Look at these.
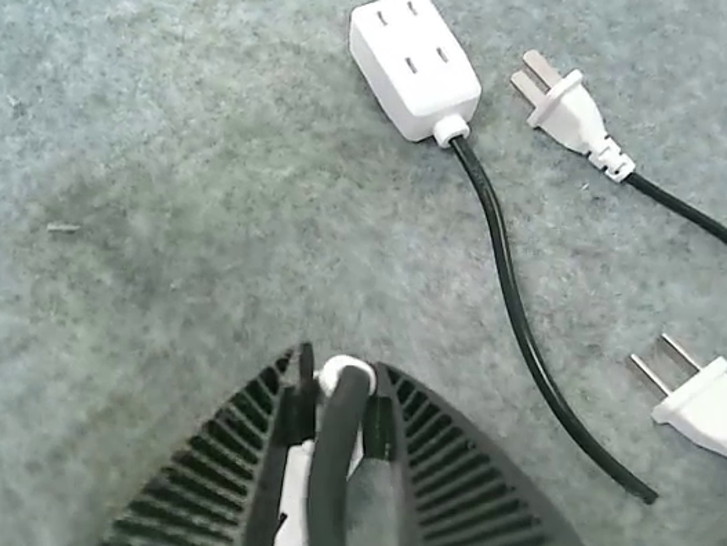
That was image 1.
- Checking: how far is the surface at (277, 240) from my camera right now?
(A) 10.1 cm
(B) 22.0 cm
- B
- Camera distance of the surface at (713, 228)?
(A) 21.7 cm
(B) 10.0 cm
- A
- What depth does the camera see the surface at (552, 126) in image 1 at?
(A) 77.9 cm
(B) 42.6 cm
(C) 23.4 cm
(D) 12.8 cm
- C
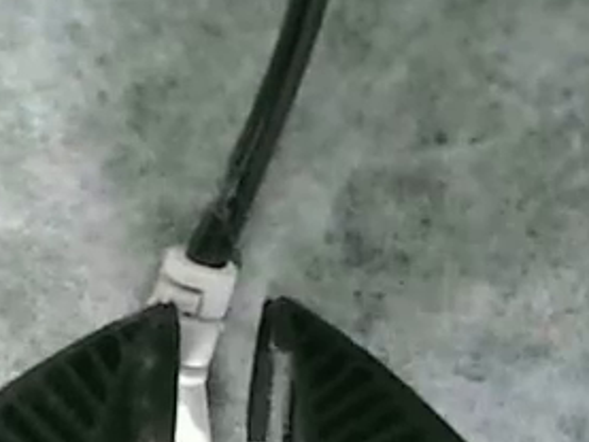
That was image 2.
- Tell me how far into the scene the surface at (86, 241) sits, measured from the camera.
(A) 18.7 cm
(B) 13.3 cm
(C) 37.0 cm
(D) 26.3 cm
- B
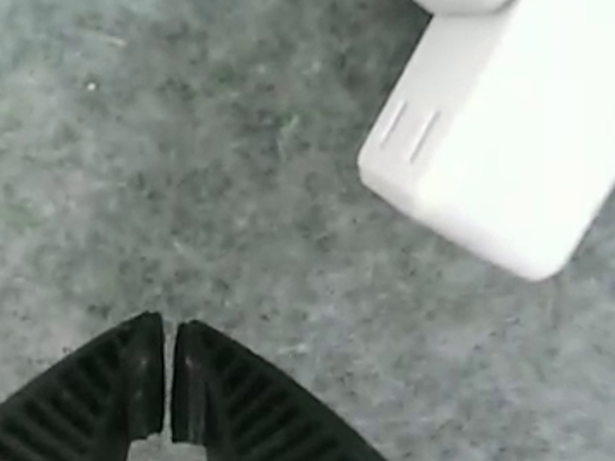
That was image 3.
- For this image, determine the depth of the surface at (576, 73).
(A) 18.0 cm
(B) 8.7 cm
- B
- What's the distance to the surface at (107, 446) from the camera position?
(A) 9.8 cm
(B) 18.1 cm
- A
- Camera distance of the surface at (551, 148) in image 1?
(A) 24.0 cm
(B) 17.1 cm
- A
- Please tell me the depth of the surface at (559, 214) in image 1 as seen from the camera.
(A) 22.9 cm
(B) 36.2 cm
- A
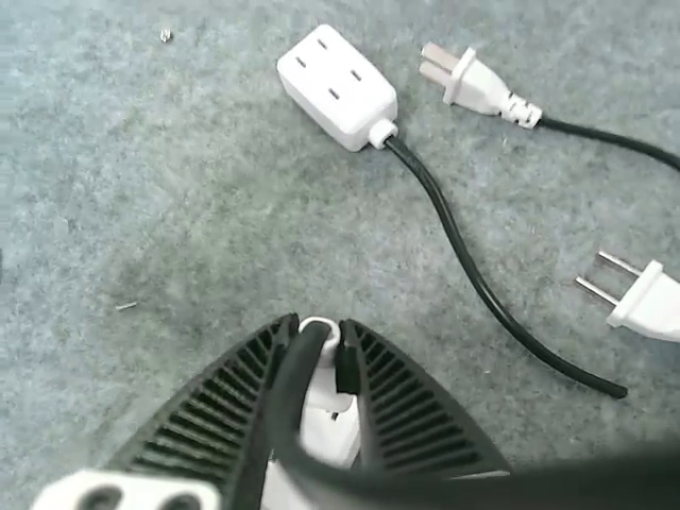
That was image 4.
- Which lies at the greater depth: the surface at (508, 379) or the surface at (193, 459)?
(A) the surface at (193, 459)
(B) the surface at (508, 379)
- B
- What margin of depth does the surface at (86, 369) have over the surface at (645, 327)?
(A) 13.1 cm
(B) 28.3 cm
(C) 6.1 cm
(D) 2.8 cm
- C
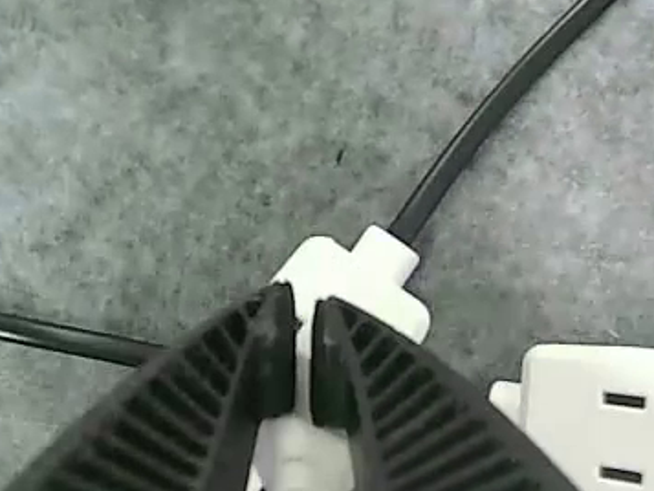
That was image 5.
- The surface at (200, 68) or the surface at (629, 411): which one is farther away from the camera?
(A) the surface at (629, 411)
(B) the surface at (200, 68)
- B
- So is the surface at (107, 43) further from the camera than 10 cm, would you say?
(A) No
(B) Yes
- B
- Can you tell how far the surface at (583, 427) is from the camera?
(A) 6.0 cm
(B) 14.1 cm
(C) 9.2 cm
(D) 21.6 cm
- B
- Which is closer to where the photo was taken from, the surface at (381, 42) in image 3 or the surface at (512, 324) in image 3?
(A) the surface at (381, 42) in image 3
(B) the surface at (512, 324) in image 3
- A
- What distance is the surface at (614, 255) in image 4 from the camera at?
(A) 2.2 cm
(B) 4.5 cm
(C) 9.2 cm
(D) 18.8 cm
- D
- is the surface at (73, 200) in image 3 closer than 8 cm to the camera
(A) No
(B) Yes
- A
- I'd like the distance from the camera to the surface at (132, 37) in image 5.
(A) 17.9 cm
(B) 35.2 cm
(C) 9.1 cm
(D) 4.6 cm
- A
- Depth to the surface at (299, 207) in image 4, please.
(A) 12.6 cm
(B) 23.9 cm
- B
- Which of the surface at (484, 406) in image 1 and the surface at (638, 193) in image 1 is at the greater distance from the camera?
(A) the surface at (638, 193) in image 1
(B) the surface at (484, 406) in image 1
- A
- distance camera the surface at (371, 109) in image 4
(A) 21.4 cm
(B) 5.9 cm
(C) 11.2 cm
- A
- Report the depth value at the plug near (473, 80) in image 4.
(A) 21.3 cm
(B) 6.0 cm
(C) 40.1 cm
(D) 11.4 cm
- A
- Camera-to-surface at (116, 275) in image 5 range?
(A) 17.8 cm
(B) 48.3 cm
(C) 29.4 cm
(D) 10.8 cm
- A
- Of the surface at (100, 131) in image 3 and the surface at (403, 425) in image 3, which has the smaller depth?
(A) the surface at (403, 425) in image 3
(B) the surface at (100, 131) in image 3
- B
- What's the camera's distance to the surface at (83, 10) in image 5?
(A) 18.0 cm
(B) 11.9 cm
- A
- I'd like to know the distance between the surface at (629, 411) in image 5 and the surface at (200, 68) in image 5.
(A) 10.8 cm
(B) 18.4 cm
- A
